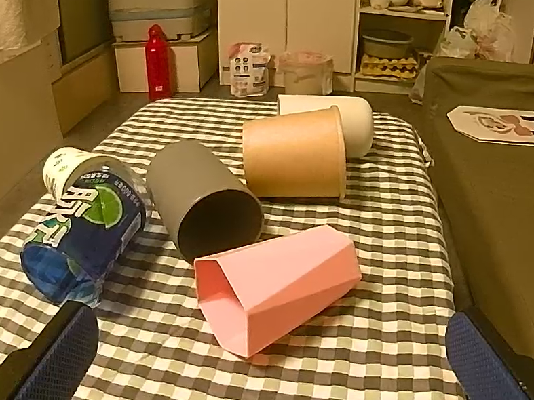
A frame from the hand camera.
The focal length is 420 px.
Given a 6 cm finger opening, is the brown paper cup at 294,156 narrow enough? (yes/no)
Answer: No
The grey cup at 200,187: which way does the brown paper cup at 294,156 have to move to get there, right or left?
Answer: Left
